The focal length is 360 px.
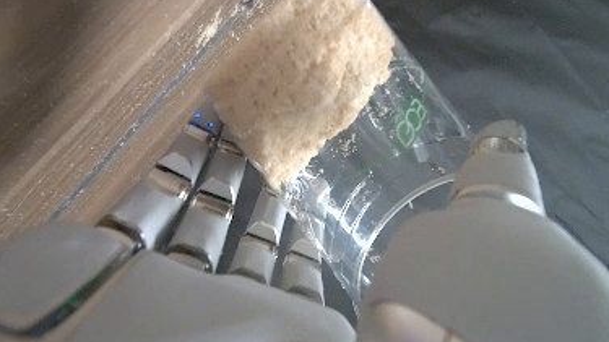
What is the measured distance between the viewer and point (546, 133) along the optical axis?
2.576ft

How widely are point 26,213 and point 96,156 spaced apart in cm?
5.8

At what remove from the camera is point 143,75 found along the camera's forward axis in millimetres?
241

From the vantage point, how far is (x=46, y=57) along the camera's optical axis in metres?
0.144

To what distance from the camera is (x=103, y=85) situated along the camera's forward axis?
201mm

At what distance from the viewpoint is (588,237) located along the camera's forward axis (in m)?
0.787

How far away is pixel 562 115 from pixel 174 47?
844 millimetres

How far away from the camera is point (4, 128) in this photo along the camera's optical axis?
14.8cm

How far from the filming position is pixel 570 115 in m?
0.809

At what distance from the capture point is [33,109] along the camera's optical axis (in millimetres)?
157

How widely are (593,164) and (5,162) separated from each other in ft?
3.292

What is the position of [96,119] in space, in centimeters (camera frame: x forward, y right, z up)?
(21.9, -12.9, 2.9)

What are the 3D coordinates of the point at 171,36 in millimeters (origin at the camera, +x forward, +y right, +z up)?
(239, -88, 82)

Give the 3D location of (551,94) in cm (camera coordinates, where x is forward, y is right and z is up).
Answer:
(80.1, 52.3, 14.8)

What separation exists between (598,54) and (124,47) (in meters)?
1.017

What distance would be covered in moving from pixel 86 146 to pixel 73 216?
10.7cm

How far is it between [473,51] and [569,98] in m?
0.249

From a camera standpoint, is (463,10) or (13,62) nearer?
(13,62)

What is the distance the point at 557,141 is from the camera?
792 mm
